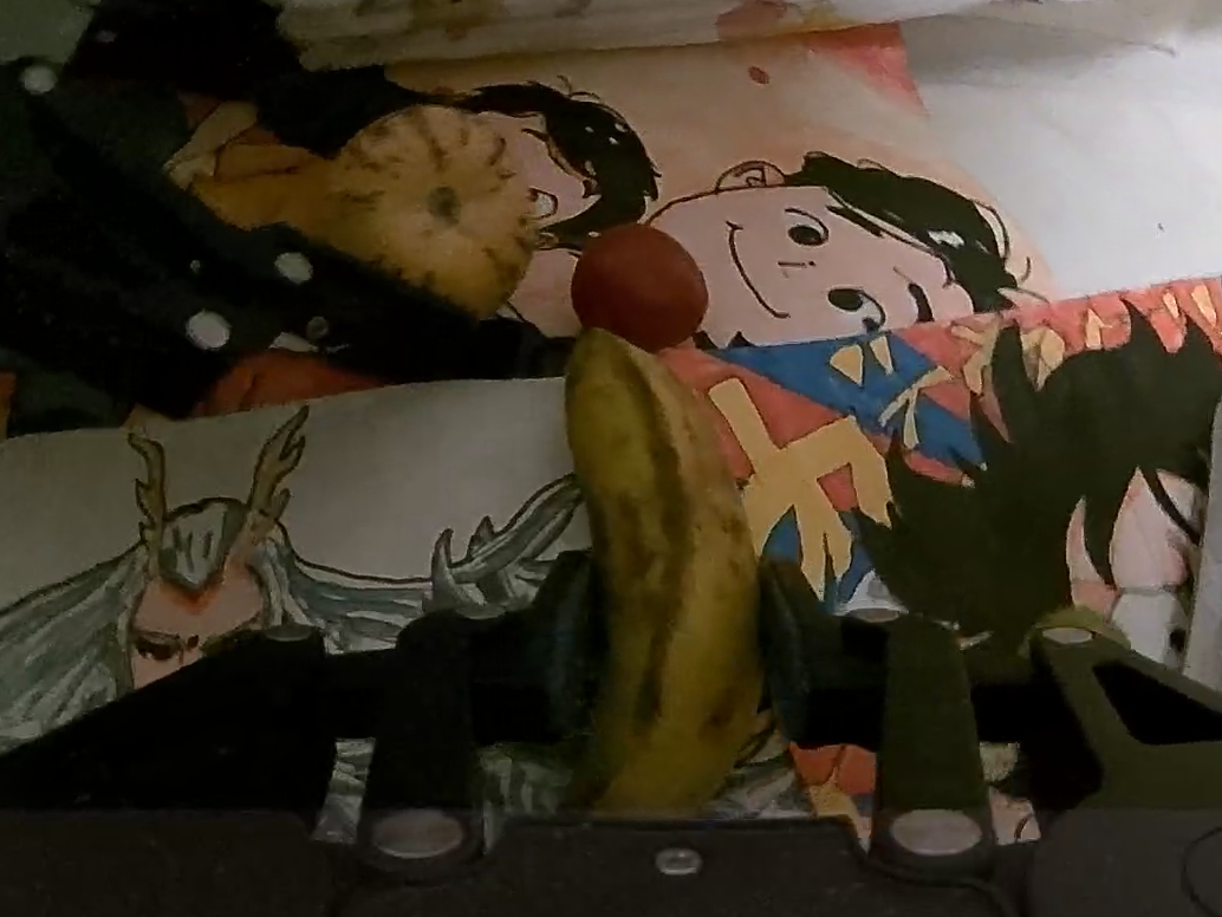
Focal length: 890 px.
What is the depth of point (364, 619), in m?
0.16
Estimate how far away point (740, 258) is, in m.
0.25
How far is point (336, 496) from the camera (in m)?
0.18
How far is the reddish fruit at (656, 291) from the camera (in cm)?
21.1
